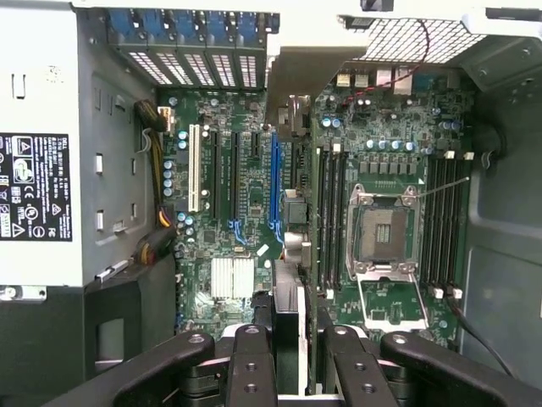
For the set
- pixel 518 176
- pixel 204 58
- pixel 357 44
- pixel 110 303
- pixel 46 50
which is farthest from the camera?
pixel 518 176

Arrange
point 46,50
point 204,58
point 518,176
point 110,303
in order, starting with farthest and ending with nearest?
point 518,176 → point 204,58 → point 110,303 → point 46,50

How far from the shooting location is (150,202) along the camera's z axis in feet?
1.077

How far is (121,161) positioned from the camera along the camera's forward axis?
26.0cm

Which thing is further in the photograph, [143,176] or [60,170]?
[143,176]

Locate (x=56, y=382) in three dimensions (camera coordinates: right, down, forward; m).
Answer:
(-0.134, 0.110, 0.207)

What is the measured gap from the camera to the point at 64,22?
191mm

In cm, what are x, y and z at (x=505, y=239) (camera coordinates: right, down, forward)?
(21.6, 2.9, 30.3)

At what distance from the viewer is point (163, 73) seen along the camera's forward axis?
29.0cm

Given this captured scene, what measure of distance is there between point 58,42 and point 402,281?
1.154 feet

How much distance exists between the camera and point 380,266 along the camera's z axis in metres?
0.351

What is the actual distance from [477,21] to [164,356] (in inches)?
9.97

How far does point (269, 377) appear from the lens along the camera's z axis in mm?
80

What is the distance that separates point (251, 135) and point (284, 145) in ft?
0.115

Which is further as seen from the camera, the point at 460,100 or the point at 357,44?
the point at 460,100

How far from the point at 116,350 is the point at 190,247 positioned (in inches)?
5.36

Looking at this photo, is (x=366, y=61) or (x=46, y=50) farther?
(x=366, y=61)

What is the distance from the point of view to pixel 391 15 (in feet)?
0.628

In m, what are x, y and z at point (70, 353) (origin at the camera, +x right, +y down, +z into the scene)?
(-0.124, 0.091, 0.205)

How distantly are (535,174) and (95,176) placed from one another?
339mm

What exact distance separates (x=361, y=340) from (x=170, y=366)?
62mm

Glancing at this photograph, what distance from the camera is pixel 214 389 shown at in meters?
0.097

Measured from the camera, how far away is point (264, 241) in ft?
1.148
